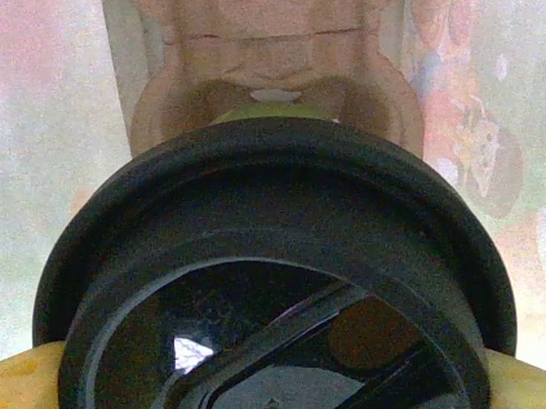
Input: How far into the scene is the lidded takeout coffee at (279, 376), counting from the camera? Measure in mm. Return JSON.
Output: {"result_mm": 86}
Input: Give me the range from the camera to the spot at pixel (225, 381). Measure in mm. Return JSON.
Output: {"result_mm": 85}
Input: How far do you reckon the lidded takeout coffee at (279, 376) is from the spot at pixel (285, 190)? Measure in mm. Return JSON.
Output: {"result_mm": 31}
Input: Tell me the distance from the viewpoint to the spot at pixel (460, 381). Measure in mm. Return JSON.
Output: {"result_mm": 76}
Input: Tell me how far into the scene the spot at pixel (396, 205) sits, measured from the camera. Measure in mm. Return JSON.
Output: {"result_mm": 90}
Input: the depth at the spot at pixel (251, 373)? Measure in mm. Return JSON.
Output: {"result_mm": 85}
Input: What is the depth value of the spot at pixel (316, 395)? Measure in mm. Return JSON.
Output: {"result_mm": 87}
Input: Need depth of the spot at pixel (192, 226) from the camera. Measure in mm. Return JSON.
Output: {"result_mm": 75}
